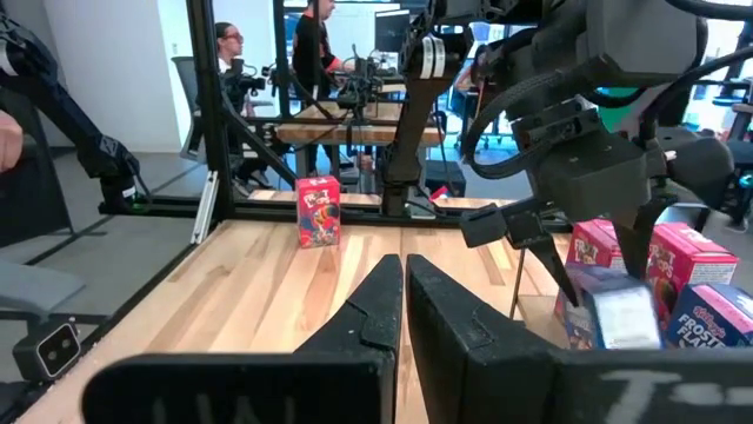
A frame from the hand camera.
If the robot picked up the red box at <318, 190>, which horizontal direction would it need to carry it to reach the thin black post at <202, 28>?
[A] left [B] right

A

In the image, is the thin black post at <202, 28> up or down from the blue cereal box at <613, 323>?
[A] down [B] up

B

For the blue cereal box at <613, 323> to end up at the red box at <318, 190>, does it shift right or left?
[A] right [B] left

B

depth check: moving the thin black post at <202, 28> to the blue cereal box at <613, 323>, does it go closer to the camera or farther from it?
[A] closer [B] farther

A

